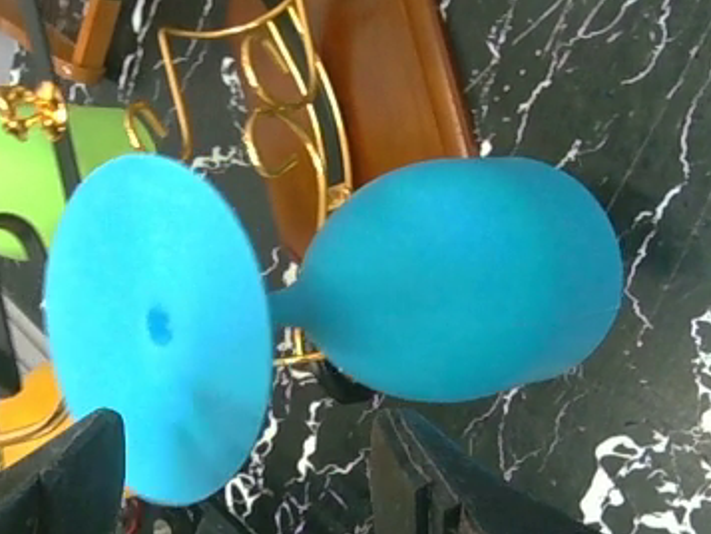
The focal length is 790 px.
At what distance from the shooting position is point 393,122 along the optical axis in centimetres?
42.6

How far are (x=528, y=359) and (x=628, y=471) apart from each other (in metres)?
0.17

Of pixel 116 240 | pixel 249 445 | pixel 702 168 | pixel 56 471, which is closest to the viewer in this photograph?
pixel 56 471

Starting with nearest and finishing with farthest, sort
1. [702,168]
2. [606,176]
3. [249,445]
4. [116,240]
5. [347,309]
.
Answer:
[249,445], [116,240], [347,309], [702,168], [606,176]

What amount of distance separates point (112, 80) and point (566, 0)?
34.3cm

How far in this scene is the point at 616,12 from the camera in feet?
1.21

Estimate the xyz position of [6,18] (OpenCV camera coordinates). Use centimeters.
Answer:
(-26.2, -18.6, 58.3)

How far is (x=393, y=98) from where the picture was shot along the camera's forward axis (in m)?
0.42

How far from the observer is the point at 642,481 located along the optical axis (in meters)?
0.38

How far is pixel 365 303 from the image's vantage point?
0.697 ft

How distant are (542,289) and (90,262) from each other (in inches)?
5.04

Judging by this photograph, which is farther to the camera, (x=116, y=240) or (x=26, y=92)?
(x=26, y=92)

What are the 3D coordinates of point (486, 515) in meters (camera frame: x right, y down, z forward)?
(0.015, 0.029, 0.090)

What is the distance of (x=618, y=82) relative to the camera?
1.217ft

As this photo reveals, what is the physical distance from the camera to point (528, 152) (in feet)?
1.31

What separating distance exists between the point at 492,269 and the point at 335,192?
21.2 cm

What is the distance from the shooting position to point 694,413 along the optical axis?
36.0 centimetres

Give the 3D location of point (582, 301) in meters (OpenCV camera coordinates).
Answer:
(0.070, 0.011, 0.248)

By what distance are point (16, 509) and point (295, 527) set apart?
445mm

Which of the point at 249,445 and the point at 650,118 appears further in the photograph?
the point at 650,118

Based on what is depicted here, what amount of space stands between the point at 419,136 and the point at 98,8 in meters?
0.27

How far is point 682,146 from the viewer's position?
1.171 feet

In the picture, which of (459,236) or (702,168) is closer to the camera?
(459,236)
